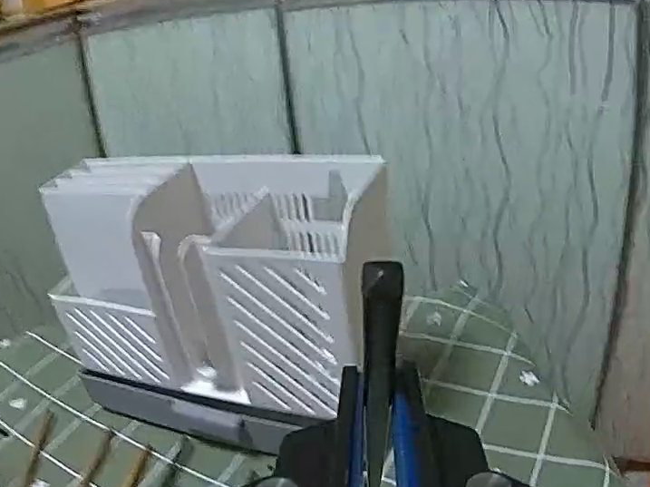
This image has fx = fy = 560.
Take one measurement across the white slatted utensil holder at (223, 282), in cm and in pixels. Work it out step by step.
Real size: about 16.7 cm
Edge pixels: (215, 158), (215, 400)
Size in the image = 400 - 158 = 242 px
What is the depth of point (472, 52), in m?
0.603
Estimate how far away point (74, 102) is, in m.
0.898
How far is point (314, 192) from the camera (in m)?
0.357
